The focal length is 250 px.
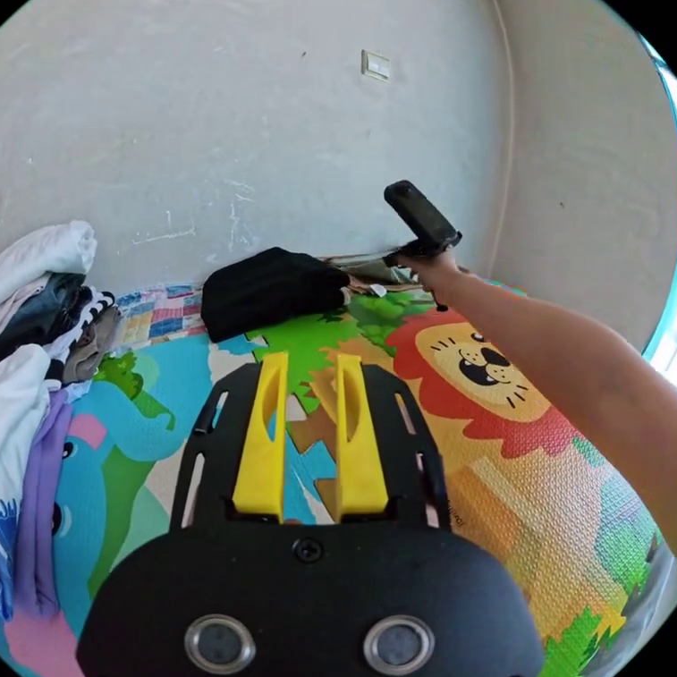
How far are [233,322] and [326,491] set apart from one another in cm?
36.3

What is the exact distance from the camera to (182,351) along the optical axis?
427mm

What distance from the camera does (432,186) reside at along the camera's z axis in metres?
1.038

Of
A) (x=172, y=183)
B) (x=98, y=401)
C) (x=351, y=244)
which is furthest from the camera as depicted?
(x=351, y=244)

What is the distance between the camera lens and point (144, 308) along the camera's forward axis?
1.957 ft

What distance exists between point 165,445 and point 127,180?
0.725 m

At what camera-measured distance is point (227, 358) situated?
0.417 meters

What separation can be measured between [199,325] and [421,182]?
1.082 m

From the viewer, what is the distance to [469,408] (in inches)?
12.78

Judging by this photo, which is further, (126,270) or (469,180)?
(469,180)

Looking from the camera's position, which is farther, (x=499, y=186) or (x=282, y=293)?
(x=499, y=186)

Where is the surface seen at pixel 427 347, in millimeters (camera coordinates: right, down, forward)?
(165, 15, 453)

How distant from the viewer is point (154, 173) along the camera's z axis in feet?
1.653

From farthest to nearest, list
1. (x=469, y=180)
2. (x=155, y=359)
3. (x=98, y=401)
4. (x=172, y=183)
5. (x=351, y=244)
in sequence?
(x=469, y=180) > (x=351, y=244) > (x=172, y=183) > (x=155, y=359) > (x=98, y=401)

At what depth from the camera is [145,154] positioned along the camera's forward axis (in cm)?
45.9

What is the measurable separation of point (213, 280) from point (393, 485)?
2.465 ft

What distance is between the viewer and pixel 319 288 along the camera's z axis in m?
0.533

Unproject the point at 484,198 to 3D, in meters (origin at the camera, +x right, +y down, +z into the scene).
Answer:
(0.896, -0.845, 1.271)

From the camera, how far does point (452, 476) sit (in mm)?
238

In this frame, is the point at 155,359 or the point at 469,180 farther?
the point at 469,180

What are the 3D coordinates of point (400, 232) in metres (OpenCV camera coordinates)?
(0.284, -0.476, 1.079)

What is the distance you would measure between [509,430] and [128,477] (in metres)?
0.492
